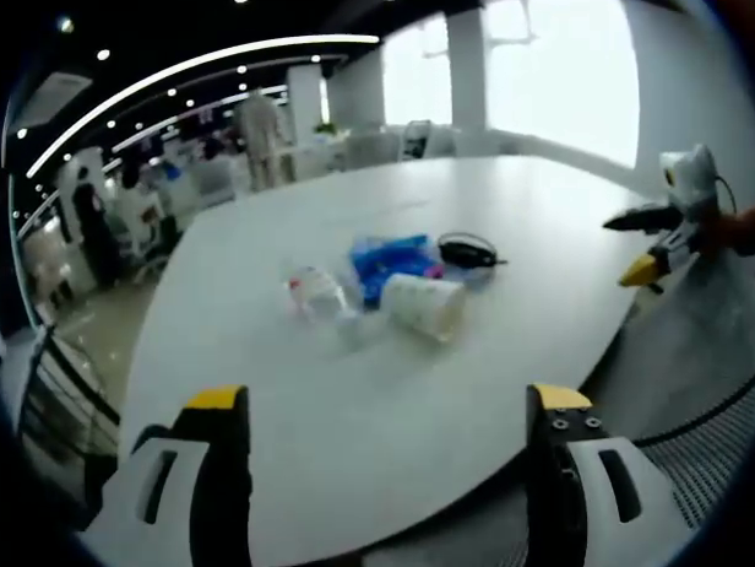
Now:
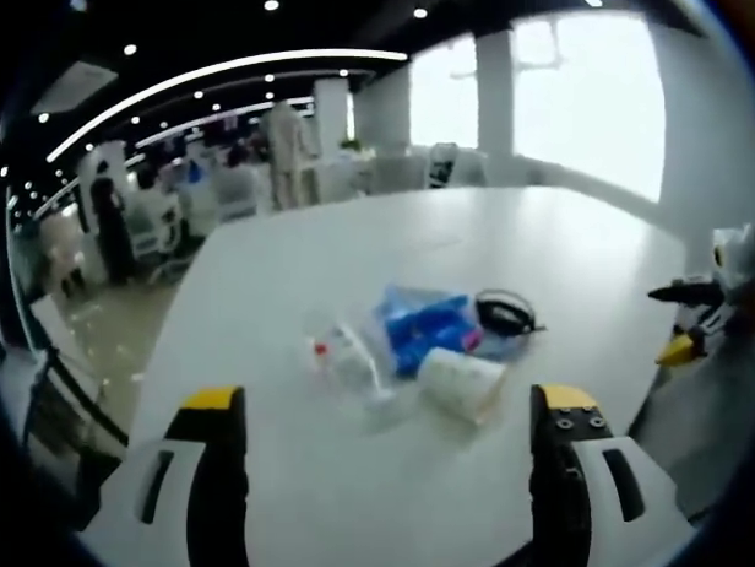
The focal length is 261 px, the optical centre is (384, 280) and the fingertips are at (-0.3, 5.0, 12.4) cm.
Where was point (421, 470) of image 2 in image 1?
[389, 383]
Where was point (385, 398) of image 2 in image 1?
[351, 316]
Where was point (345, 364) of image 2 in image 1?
[316, 293]
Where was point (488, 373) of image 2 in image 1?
[443, 288]
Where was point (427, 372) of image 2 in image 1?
[388, 294]
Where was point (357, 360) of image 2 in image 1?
[326, 288]
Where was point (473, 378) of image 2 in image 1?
[429, 293]
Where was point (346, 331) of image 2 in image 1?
[317, 268]
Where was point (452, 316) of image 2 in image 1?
[414, 253]
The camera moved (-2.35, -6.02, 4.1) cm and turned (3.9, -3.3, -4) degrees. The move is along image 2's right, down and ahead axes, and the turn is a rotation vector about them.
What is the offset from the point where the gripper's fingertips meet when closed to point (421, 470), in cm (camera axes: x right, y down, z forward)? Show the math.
Same point in image 1: (389, 383)
Lens distortion: too large to triangulate
Depth by eye ≈ 19.9 cm
Right of the camera ≈ 3.5 cm
Down from the camera ≈ 18.2 cm
From the fingertips = (right, down, depth) - fingertips = (3.5, 18.2, 19.9) - (-0.3, 5.0, 12.4) = (3.8, 13.2, 7.5) cm
Would the fingertips close on that exact spot? no
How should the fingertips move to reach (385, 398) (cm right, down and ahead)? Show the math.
Same point in image 1: (351, 316)
Lens distortion: too large to triangulate
Depth by eye ≈ 24.5 cm
Right of the camera ≈ 0.1 cm
Down from the camera ≈ 11.9 cm
From the fingertips = (right, down, depth) - fingertips = (0.1, 11.9, 24.5) - (-0.3, 5.0, 12.4) = (0.4, 6.9, 12.1) cm
Would the fingertips close on that exact spot? no
